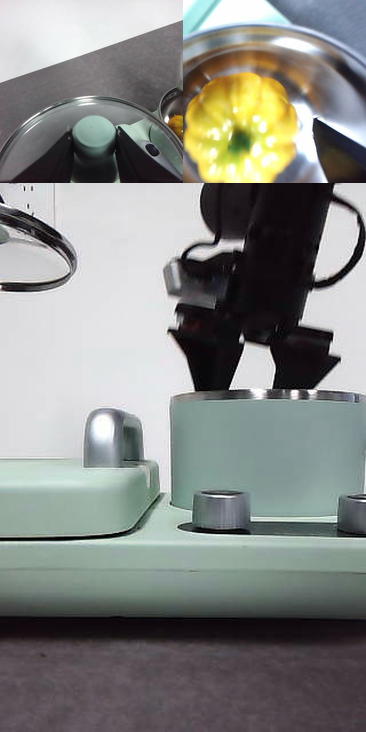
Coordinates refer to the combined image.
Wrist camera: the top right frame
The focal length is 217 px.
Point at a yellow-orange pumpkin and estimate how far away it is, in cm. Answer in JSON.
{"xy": [240, 127], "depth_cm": 13.0}
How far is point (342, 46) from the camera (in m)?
0.100
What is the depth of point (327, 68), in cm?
11.1
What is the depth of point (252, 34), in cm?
10.5
